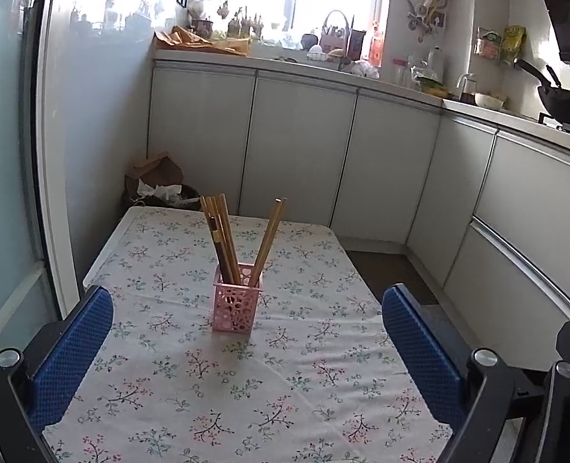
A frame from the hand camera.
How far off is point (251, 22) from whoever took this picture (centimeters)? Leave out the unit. 151.5
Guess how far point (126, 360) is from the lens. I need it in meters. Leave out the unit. 0.425
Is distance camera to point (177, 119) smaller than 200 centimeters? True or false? True
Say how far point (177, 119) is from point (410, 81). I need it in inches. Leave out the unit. 46.6
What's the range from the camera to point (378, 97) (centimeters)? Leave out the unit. 119.6
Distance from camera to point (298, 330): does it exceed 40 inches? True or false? False
